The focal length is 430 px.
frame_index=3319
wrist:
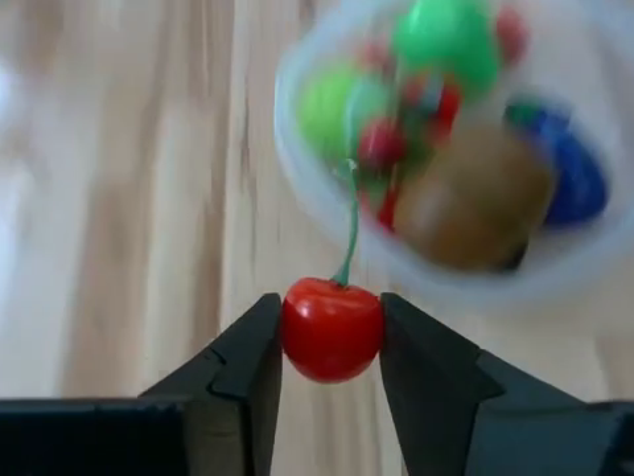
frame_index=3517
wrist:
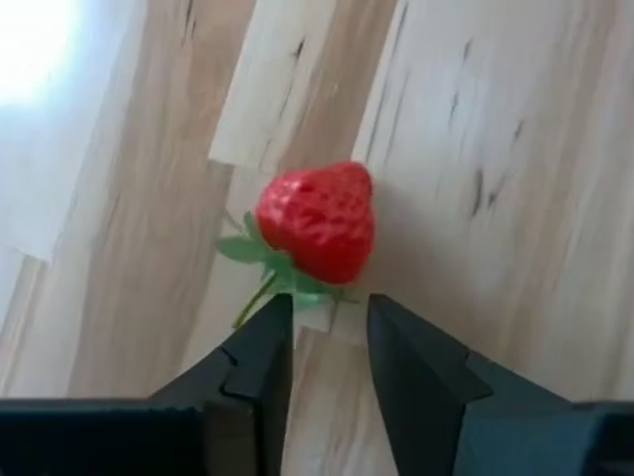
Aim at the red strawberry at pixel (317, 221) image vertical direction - up
